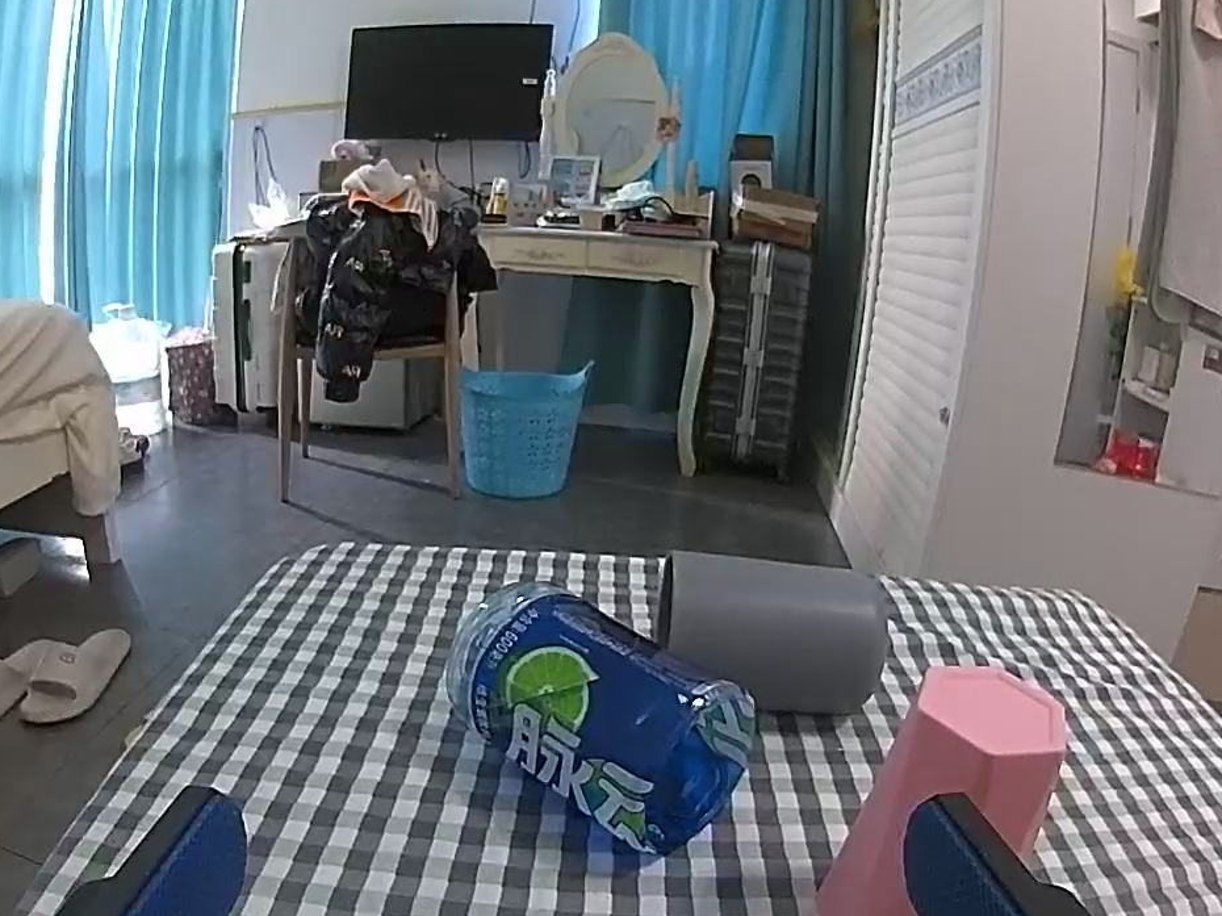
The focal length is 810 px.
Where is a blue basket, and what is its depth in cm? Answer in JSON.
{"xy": [518, 418], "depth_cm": 205.1}
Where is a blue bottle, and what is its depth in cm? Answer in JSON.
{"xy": [619, 726], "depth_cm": 26.9}
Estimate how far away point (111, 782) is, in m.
0.287
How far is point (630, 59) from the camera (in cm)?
227.5
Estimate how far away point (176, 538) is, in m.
1.785
